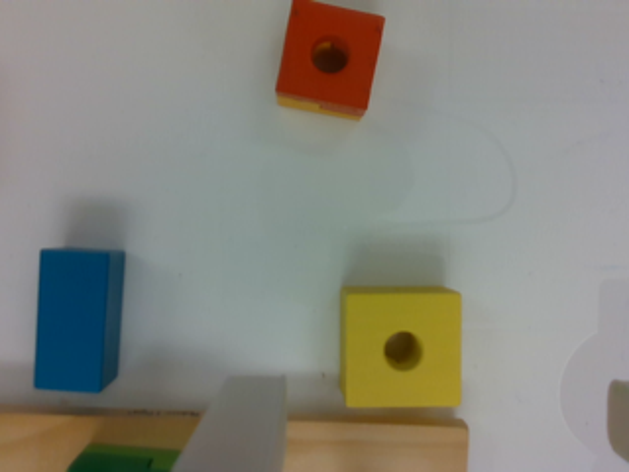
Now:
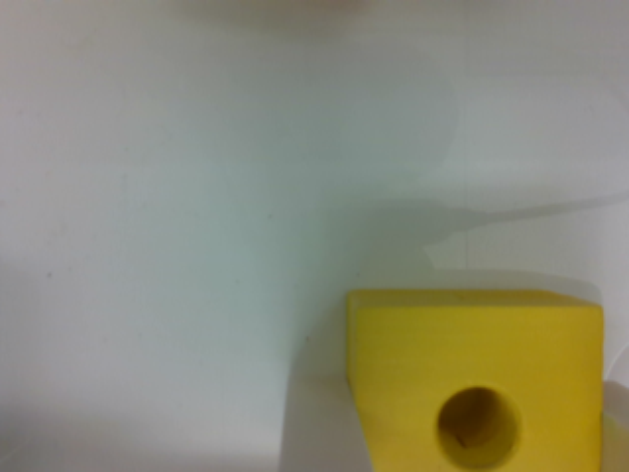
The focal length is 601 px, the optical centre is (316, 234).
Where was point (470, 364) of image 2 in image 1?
[400, 320]
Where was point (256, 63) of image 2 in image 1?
[297, 168]
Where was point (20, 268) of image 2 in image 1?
[173, 272]
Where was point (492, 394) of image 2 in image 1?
[411, 334]
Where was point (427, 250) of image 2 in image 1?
[384, 266]
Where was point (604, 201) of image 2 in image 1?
[476, 241]
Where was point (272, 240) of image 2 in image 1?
[303, 259]
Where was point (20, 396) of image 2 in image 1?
[171, 339]
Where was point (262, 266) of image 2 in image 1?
[298, 273]
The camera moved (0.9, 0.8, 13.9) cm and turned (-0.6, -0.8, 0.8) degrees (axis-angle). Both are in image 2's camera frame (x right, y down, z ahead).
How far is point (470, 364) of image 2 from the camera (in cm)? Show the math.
Match in image 1: (400, 320)
Lens distortion: small
Corrected for the turn = (400, 320) rotated by (0.6, 0.8, -0.8) degrees = (410, 313)
Parallax in x = 410 − 470 = -60 px
Pixels from centre = 410 − 316 = 94 px
Depth = (focal length × move right − pixels from centre × move ahead) / parallax = (601 × 0.9 − 94 × 13.9) / (-60) = (540.9 − 1306.6) / (-60) = -765.7 / (-60) = 12.8 cm
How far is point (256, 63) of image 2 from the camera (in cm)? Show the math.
Match in image 1: (297, 168)
Lens distortion: small
Corrected for the turn = (297, 168) rotated by (0.6, 0.8, -0.8) degrees = (304, 162)
Parallax in y = 162 − 63 = 99 px
Pixels from centre = 162 − 234 = -72 px
Depth = (focal length × move down − pixels from centre × move ahead) / parallax = (601 × 0.8 − (-72) × 13.9) / 99 = (480.8 − (-1000.8)) / 99 = 1481.6 / 99 = 15.0 cm
